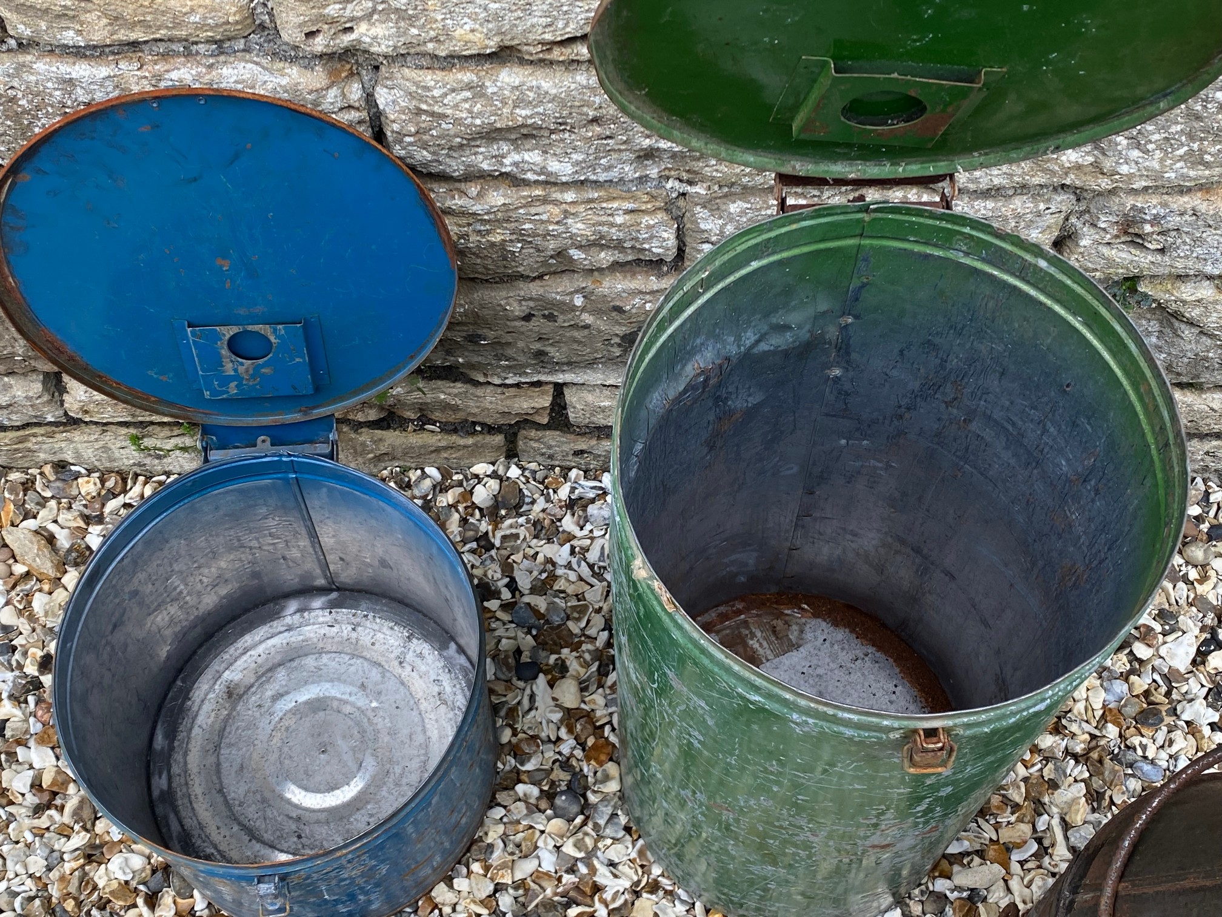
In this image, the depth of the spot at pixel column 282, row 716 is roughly 1.53 m.
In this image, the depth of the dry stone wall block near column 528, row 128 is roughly 1.32 m.
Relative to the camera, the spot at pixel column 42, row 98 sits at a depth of 1.28 m.
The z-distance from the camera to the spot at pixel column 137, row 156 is 1.21 m.
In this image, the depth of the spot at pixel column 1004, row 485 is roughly 1.37 m.
